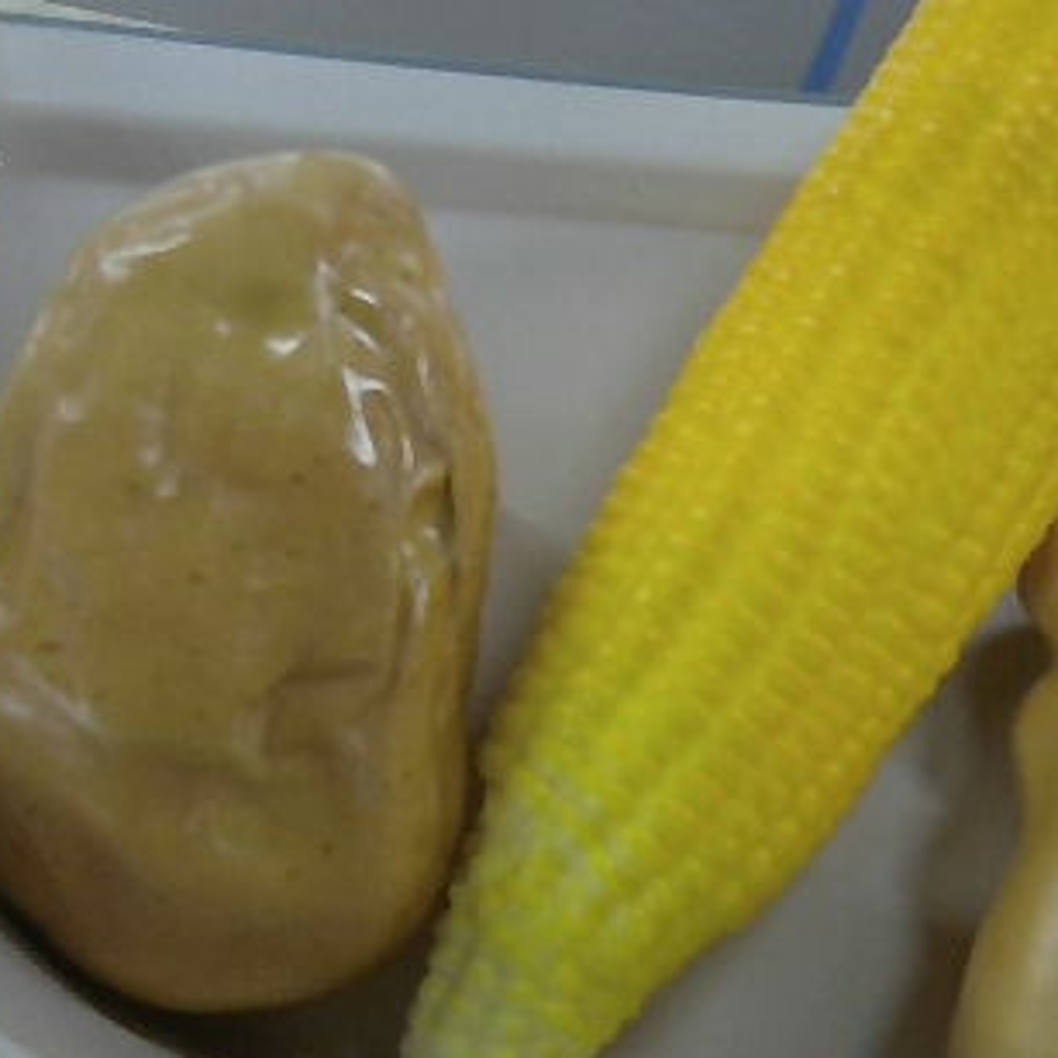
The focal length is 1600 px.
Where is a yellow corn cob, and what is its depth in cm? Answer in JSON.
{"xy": [897, 401], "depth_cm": 17.6}
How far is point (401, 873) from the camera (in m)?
0.162
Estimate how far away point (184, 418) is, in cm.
15.1
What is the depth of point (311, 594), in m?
0.153
